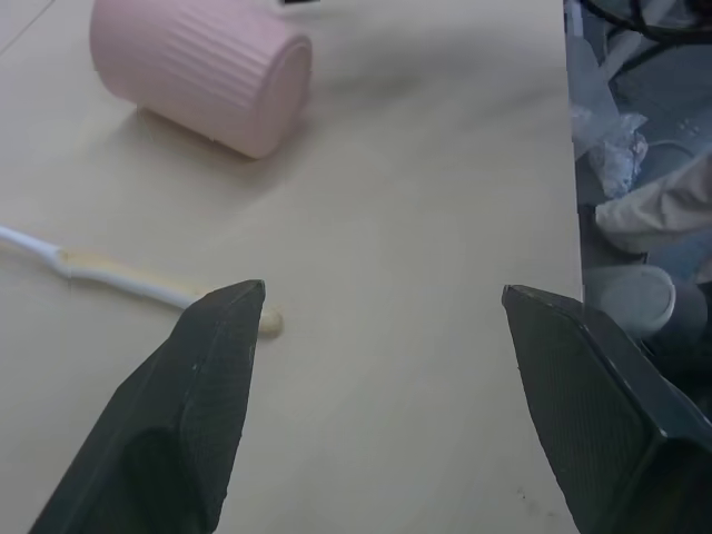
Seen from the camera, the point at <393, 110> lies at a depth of 30.4 cm.
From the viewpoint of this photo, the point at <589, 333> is 7.0 cm away.
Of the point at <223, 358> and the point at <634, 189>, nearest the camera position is the point at <223, 358>.
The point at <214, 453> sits 6.8 cm from the camera.
